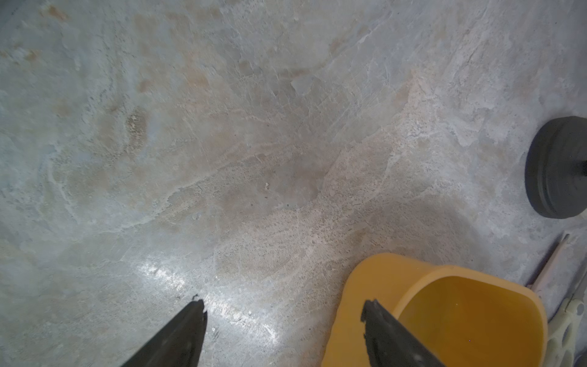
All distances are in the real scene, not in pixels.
A straight line from the point at [190, 225] to the point at [47, 32] would be 13.4 cm long.
Between the point at [190, 225] and the point at [330, 275], the one that comes first in depth is the point at [190, 225].
Relative to the camera, the point at [485, 132] is deeper than the point at [282, 104] by 5.5 cm.
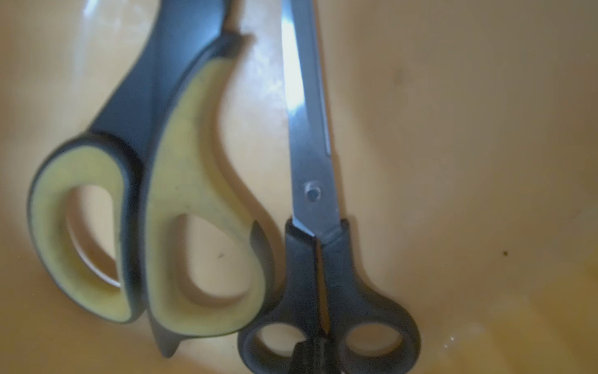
A straight line from the point at [52, 292] to the point at [195, 267] would be 5.1 cm long.
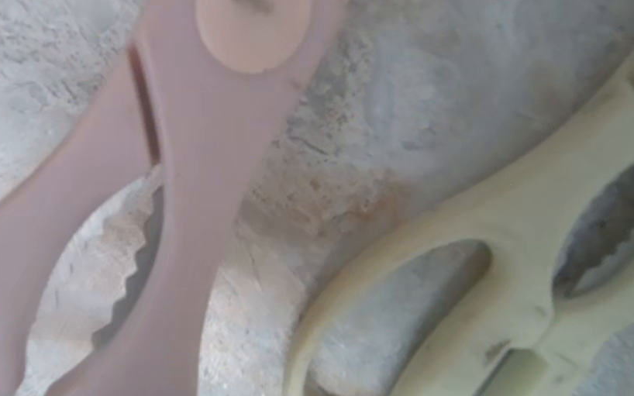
A straight line from the point at [425, 98] to the point at [511, 122] would be 1.9 cm long.
